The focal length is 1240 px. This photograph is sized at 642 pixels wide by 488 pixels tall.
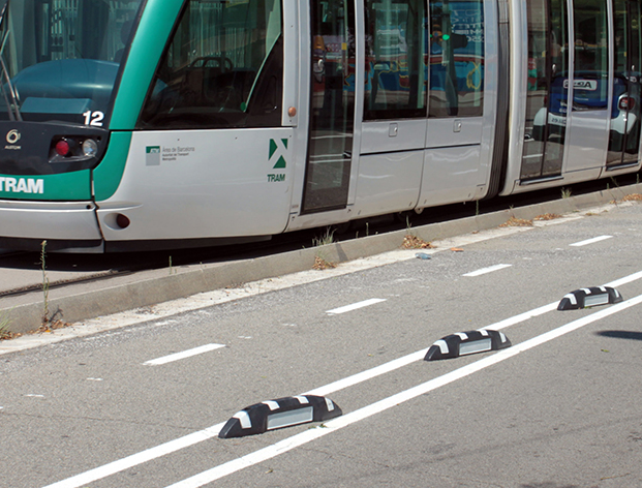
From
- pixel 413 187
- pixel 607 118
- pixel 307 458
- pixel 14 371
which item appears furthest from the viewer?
pixel 607 118

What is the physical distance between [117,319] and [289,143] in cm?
263

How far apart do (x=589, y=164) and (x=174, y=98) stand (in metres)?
8.78

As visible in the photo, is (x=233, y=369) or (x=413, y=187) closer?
(x=233, y=369)

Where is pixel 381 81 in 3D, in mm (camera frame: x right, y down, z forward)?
(594, -1586, 12056)

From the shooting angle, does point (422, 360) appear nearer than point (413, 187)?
Yes

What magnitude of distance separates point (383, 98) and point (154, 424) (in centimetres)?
646

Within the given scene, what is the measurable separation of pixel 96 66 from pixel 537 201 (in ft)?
29.2

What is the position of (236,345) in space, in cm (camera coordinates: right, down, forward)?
(-55, 66, 813)

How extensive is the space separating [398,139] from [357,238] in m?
1.10

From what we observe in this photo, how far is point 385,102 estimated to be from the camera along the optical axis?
39.8ft

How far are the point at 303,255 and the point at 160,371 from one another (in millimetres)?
4066

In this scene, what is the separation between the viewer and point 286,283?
10.6 meters

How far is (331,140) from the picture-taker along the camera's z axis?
11.4 m

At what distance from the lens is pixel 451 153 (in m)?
13.5

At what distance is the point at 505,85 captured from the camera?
1449 centimetres

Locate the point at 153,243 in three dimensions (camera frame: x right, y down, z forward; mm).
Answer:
(-1392, -6, 10417)

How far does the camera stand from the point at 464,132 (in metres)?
13.7

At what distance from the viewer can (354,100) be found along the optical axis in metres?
11.7

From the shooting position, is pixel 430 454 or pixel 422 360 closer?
pixel 430 454

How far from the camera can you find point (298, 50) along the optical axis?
10829 mm

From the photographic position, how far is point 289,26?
1073 cm

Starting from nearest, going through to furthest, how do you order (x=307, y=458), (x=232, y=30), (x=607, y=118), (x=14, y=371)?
1. (x=307, y=458)
2. (x=14, y=371)
3. (x=232, y=30)
4. (x=607, y=118)
